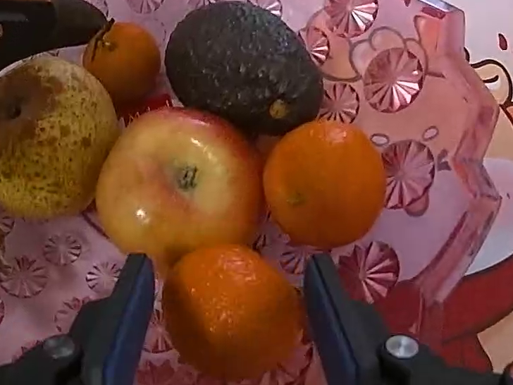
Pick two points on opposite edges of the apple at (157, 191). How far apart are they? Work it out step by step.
Physical size ≈ 6.2 cm
Edges: (97, 211), (260, 158)
Apparent size = √((260 - 97)² + (211 - 158)²) = 171 px
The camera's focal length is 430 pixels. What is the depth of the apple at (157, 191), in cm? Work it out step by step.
Depth = focal length × physical size / apparent size = 430 × 6.2 / 171 = 15.6 cm
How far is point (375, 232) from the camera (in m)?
0.15
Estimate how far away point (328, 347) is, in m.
0.09
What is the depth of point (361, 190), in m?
0.14
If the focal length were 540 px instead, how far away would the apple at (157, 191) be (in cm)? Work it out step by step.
Depth = focal length × physical size / apparent size = 540 × 6.2 / 171 = 19.6 cm
